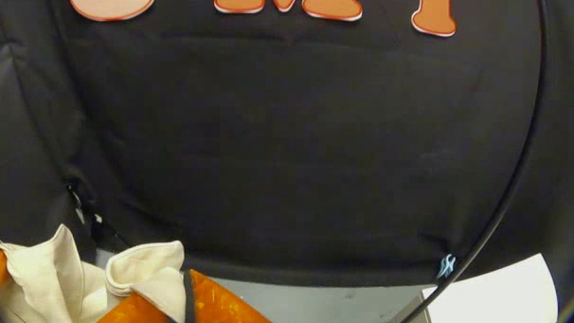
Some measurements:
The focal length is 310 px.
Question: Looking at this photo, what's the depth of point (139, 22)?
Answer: 607 millimetres

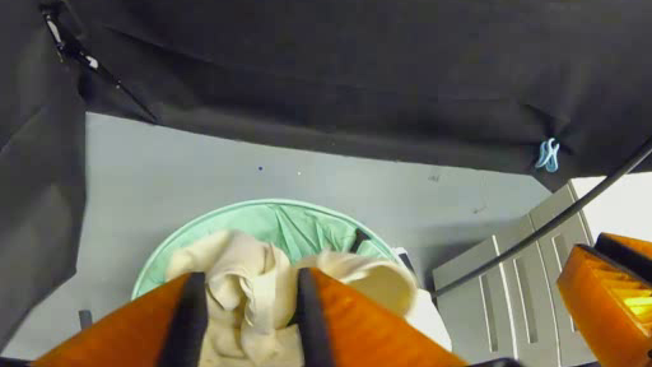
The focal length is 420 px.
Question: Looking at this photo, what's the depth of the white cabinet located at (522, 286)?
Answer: 722 millimetres

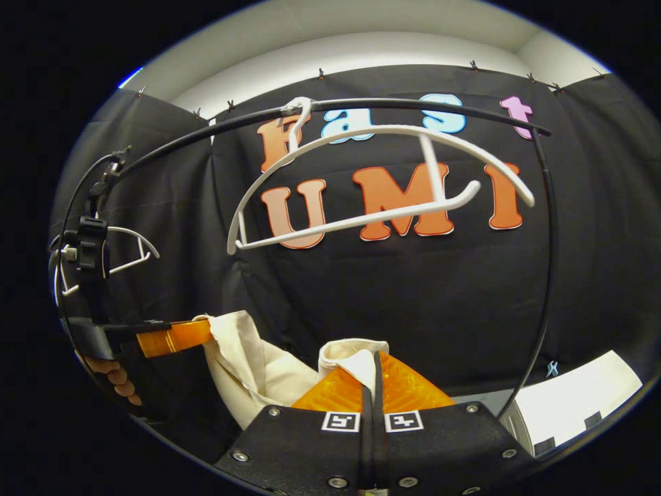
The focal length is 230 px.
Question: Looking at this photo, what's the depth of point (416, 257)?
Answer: 829 millimetres

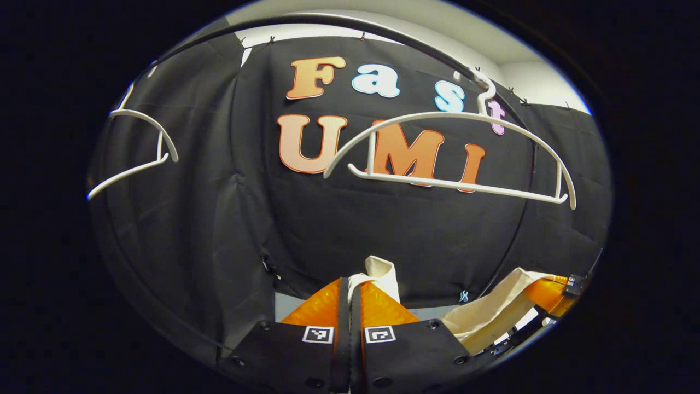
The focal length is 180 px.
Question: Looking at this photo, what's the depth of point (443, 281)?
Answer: 1004 millimetres

